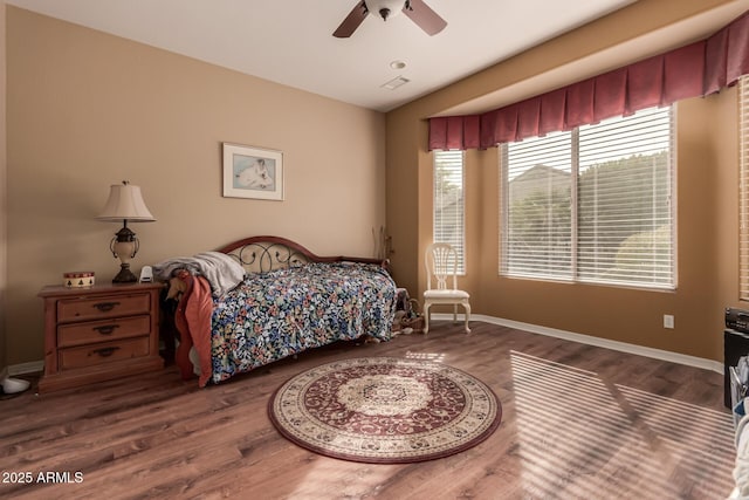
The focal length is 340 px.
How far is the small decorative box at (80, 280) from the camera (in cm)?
232.6
